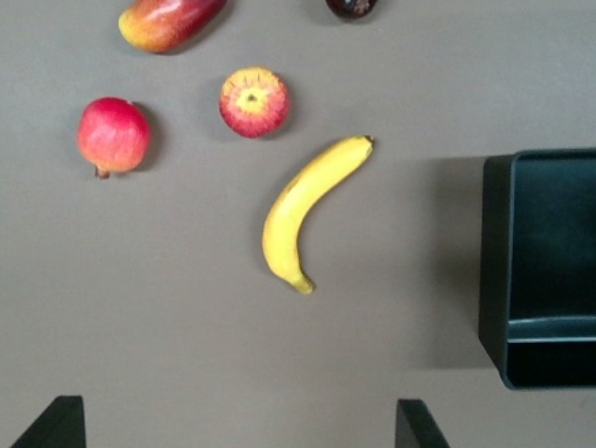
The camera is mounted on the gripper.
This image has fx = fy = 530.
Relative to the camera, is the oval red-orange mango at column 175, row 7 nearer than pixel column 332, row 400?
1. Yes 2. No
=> 1
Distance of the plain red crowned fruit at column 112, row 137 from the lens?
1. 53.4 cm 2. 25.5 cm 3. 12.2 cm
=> 1
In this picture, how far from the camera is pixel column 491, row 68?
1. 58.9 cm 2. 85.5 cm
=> 1
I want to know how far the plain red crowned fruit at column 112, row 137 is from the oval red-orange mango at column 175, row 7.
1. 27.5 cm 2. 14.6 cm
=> 2
